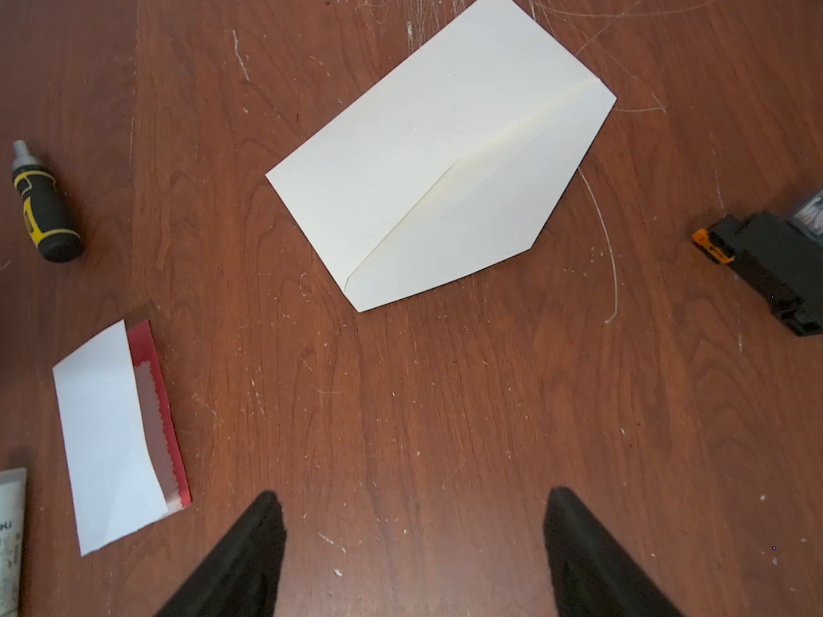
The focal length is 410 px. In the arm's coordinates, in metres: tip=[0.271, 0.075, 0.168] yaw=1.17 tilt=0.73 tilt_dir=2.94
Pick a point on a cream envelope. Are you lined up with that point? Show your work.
Cream envelope: at (442, 158)
Going straight down, the gripper lands at: (453, 436)
Gap right in the image ≈ -0.003 m
Gap up in the image ≈ 0.173 m
Image right, in the arm's axes = (cos(yaw), sin(yaw)) = (cos(1.17), sin(1.17)) = (0.390, 0.921)
Image up, in the arm's axes = (-sin(yaw), cos(yaw)) = (-0.921, 0.390)
Move = gap right · image right + gap up · image up = -0.003 · (0.390, 0.921) + 0.173 · (-0.921, 0.390) = (-0.161, 0.065) m
Target = tip + move = (0.271, 0.075) + (-0.161, 0.065) = (0.110, 0.140) m
Length of the move = √((-0.161)² + 0.065²) = 0.174 m
Lined up (within 0.02 m)? 0.174 ≥ 0.02, so no
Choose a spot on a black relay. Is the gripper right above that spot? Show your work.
Black relay: at (780, 266)
Going straight down, the gripper lands at: (453, 436)
Gap right in the image ≈ 0.177 m
Gap up in the image ≈ 0.084 m
Image right, in the arm's axes = (cos(yaw), sin(yaw)) = (cos(1.17), sin(1.17)) = (0.390, 0.921)
Image up, in the arm's axes = (-sin(yaw), cos(yaw)) = (-0.921, 0.390)
Move = gap right · image right + gap up · image up = 0.177 · (0.390, 0.921) + 0.084 · (-0.921, 0.390) = (-0.008, 0.196) m
Target = tip + move = (0.271, 0.075) + (-0.008, 0.196) = (0.263, 0.271) m
Length of the move = √((-0.008)² + 0.196²) = 0.196 m
Lined up (within 0.02 m)? 0.196 ≥ 0.02, so no
